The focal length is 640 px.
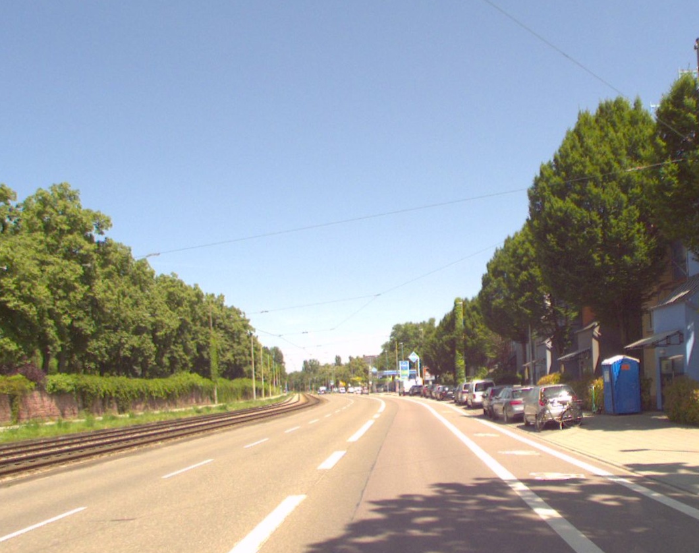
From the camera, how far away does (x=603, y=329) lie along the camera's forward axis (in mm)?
32034

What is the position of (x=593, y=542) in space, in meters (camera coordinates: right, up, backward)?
(2.35, -2.49, -5.63)

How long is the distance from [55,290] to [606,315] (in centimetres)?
3329

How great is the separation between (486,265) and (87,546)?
151 feet

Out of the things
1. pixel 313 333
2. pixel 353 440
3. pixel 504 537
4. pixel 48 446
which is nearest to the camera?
pixel 504 537

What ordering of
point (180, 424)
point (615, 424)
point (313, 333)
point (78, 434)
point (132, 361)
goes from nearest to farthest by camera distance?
1. point (615, 424)
2. point (78, 434)
3. point (180, 424)
4. point (313, 333)
5. point (132, 361)

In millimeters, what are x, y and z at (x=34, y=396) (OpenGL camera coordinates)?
(-18024, -7004, -37969)

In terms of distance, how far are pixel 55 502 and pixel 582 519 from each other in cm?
771

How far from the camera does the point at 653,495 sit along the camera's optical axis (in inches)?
316

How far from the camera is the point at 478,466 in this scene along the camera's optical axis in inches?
451

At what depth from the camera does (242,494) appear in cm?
925

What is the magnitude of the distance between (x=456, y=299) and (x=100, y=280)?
4154cm

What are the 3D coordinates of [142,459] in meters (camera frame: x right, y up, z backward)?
(-5.18, -4.61, -16.16)

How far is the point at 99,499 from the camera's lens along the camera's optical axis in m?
9.75

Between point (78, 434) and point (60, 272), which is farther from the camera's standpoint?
point (60, 272)

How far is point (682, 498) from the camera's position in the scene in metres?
7.73

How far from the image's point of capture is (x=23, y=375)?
38.1m

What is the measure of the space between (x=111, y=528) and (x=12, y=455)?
553 inches

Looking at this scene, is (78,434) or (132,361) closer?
(78,434)

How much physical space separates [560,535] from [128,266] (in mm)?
62999

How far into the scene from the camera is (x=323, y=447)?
1580cm

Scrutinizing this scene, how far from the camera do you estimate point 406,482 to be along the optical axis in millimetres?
9550

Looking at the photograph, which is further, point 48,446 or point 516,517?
point 48,446
